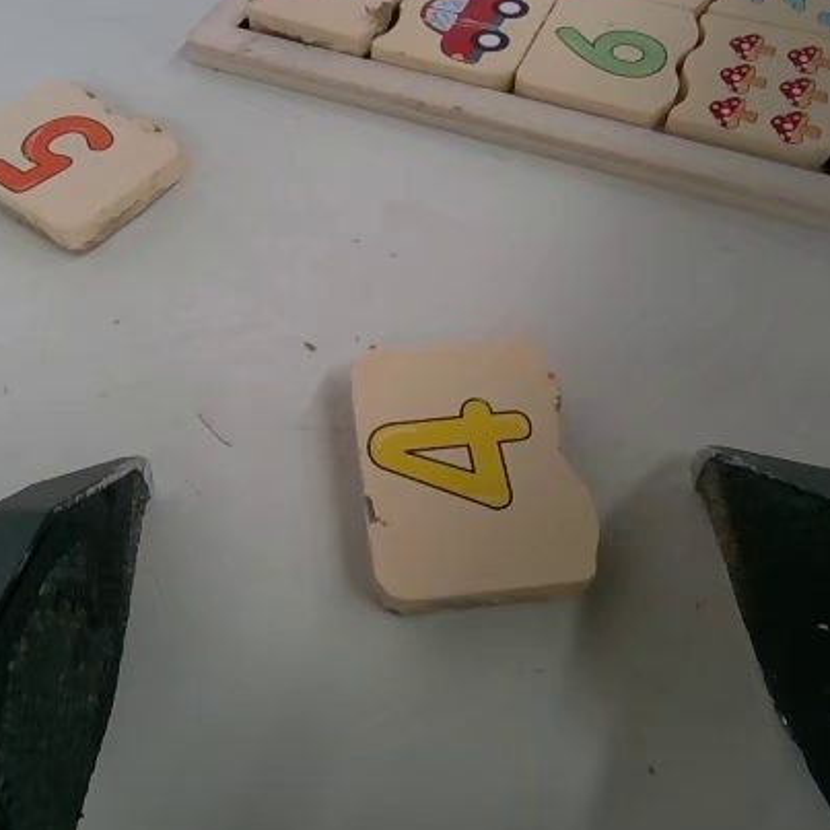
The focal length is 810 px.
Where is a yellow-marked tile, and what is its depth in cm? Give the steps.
Pixel: (608, 52)
Endpoints: (537, 35), (679, 71)
Span in pixels = √((679 - 537)² + (71 - 35)²) = 146 px
Actual span ≈ 2.7 cm
Depth = focal length · actual span / span in pixels = 810 · 2.7 / 146 = 15.0 cm
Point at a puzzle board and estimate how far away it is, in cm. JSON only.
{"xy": [777, 161], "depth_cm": 13.6}
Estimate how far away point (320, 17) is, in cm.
15.4
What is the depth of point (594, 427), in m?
0.109
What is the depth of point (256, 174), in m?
0.139
